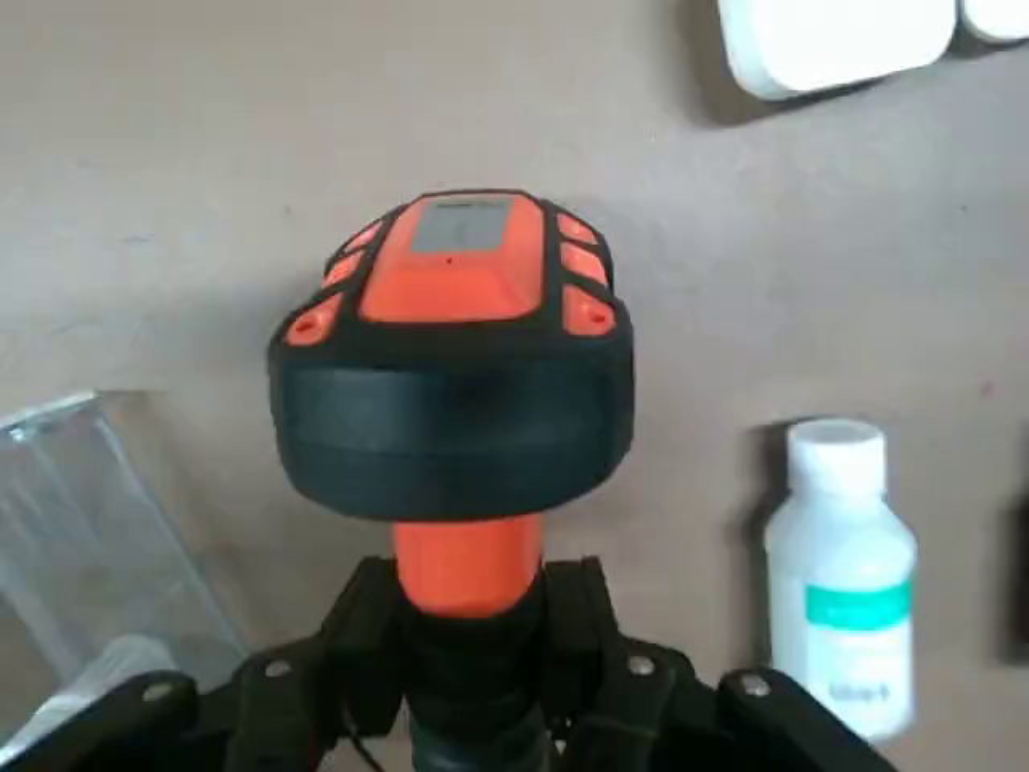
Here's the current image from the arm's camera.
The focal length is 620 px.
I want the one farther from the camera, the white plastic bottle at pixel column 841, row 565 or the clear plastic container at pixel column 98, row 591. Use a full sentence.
In terms of distance to the camera, between the white plastic bottle at pixel column 841, row 565 and the clear plastic container at pixel column 98, row 591 the larger belongs to the clear plastic container.

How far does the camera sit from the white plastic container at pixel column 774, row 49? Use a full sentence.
The estimated depth of the white plastic container at pixel column 774, row 49 from the camera is 0.166 m.

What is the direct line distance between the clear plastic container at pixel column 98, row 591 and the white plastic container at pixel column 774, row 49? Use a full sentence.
The clear plastic container at pixel column 98, row 591 and the white plastic container at pixel column 774, row 49 are 0.302 m apart.

